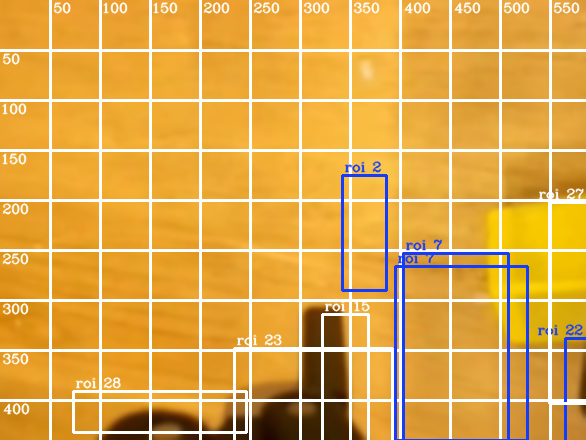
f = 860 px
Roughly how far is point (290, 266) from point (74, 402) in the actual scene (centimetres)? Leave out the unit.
11.9
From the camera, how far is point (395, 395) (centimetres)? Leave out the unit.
28.3
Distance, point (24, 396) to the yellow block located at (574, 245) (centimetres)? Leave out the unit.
23.3
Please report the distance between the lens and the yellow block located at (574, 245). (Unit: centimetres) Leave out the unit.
22.2
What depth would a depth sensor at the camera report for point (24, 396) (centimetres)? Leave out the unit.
35.2
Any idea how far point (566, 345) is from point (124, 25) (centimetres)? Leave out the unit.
16.9
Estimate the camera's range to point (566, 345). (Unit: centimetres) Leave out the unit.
25.4
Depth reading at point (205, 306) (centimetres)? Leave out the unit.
30.2
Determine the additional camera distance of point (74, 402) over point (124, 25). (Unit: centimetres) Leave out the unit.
6.2
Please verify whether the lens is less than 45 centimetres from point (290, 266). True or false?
true
